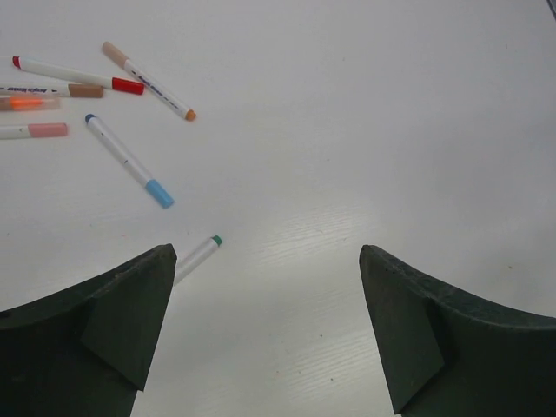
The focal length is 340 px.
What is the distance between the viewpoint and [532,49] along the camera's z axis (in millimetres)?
556

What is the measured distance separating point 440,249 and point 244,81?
0.314 m

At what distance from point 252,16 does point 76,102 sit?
23.3 cm

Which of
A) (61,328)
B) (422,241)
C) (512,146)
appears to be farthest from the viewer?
(512,146)

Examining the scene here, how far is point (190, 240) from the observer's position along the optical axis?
1.129 feet

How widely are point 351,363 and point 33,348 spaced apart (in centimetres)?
34.5

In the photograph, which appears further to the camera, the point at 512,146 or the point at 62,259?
the point at 512,146

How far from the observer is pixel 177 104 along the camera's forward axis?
0.368 m

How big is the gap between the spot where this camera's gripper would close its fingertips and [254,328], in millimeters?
216

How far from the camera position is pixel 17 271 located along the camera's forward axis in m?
0.298

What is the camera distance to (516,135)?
19.68 inches

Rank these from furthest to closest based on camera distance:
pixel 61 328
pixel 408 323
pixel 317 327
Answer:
pixel 317 327 > pixel 408 323 > pixel 61 328

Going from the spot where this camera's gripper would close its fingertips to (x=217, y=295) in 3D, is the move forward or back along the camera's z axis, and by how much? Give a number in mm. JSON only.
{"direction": "forward", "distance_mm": 189}

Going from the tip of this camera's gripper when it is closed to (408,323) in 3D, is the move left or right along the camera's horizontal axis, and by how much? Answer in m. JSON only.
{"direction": "right", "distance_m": 0.042}

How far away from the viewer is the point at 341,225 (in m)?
0.392

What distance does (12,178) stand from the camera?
0.314m

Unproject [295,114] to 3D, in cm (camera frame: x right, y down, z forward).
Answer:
(1.8, -11.9, 40.9)

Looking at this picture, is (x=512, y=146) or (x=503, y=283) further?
(x=512, y=146)

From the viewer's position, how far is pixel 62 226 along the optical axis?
0.316 meters

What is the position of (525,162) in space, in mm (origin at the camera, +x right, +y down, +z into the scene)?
(358, -75, 492)

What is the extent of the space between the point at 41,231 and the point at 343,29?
43.3cm

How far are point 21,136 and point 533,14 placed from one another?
2.549 ft

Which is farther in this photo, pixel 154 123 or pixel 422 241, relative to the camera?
pixel 422 241

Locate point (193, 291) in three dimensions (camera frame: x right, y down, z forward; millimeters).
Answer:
(-86, 77, 333)

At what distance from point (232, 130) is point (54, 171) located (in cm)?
18.2

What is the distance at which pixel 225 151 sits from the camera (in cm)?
37.5

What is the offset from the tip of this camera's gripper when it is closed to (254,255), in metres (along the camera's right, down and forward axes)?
(-0.022, 0.028, 0.208)
